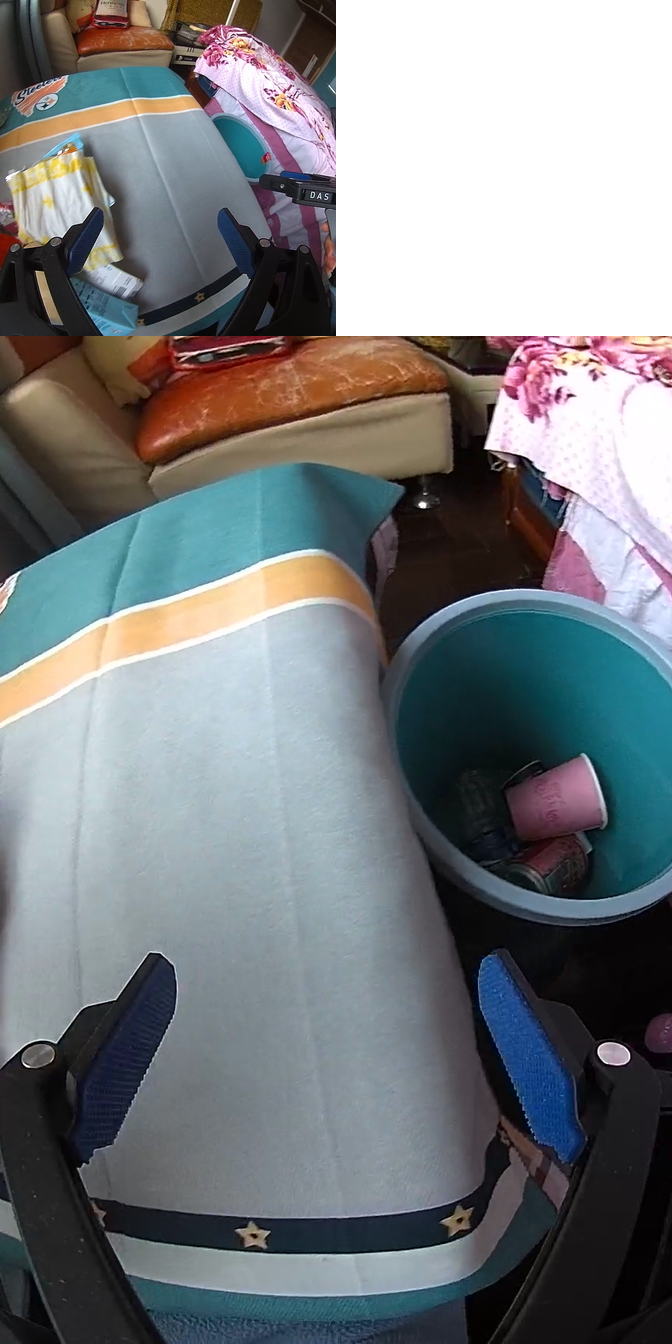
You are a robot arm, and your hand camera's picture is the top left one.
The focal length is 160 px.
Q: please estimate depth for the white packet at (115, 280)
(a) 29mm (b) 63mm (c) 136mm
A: c
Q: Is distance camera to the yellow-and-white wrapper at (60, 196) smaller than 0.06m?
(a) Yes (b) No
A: b
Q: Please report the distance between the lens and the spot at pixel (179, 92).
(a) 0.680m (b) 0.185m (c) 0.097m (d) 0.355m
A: d
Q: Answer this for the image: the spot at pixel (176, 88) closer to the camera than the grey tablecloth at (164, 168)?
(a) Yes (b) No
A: b
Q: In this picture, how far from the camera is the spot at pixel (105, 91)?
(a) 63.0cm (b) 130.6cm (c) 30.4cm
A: c
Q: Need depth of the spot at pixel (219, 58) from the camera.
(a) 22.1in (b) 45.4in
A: a
